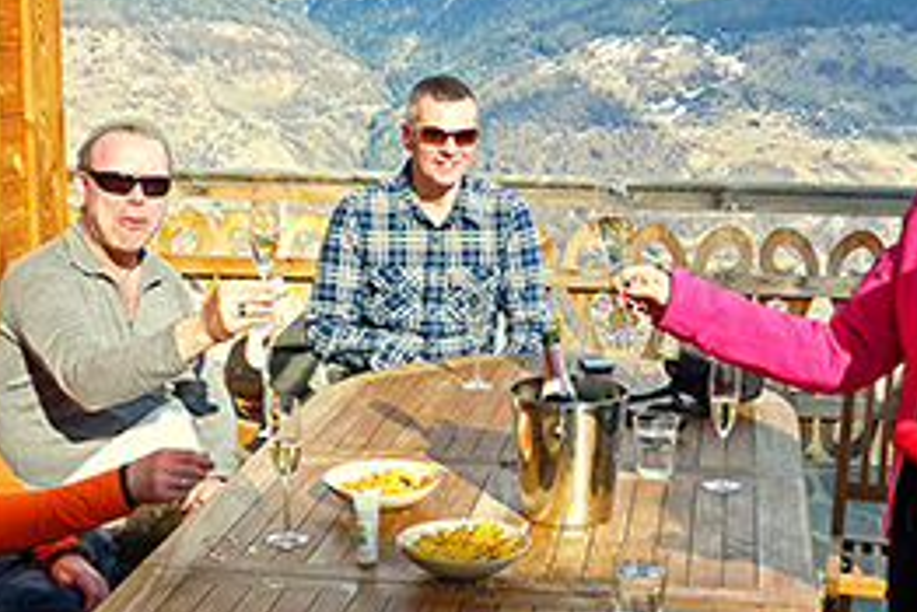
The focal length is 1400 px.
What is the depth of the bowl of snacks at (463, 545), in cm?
228.9
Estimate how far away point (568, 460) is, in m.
2.516
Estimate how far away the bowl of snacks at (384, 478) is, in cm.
271.5
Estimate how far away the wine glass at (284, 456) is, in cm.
254.1
